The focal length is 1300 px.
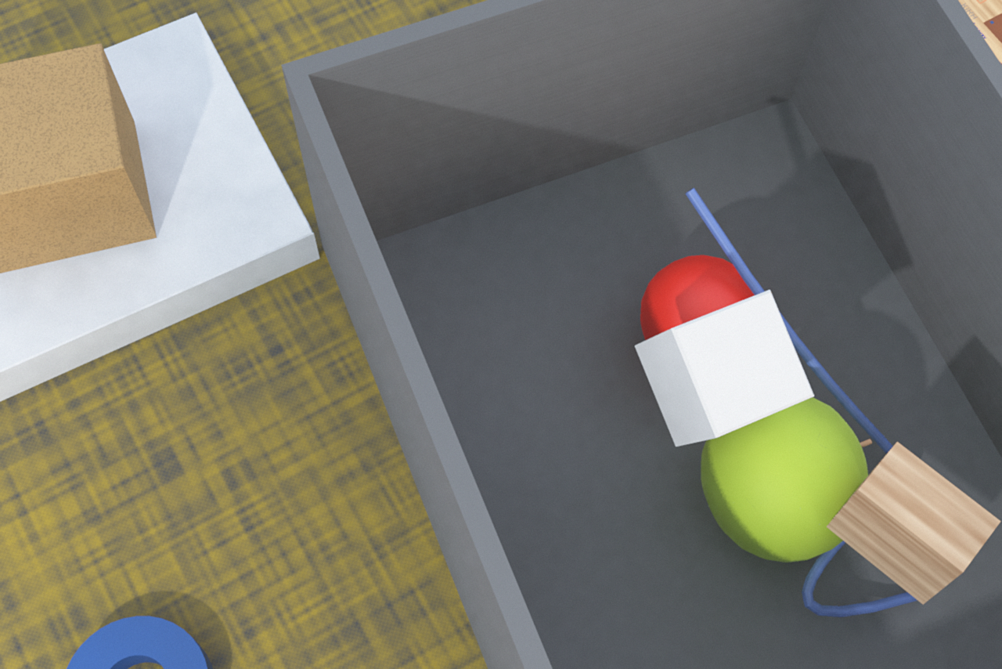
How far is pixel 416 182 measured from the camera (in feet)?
2.265

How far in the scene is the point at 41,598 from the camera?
646 millimetres

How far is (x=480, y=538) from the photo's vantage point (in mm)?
489

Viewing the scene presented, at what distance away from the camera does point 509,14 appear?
59.2 centimetres

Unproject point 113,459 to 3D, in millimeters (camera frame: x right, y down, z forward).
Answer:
(-202, 65, 677)

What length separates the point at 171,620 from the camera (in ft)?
2.110

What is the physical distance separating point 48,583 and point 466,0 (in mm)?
418

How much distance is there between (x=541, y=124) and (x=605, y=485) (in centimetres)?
19.2

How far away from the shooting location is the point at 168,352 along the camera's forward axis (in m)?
0.702

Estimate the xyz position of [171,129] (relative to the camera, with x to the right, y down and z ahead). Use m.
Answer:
(-0.184, -0.114, 0.724)

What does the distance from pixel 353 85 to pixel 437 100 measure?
0.052 m

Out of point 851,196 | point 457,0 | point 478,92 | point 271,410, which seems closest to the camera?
point 478,92

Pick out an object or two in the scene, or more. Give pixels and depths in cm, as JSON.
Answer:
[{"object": "block", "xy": [913, 524], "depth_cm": 54.5}]

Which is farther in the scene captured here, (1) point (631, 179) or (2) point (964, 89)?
(1) point (631, 179)

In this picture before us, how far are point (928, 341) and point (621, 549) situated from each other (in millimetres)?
208

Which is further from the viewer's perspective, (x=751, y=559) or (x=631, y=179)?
(x=631, y=179)

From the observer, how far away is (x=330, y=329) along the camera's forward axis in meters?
0.710

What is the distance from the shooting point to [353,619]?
2.116ft
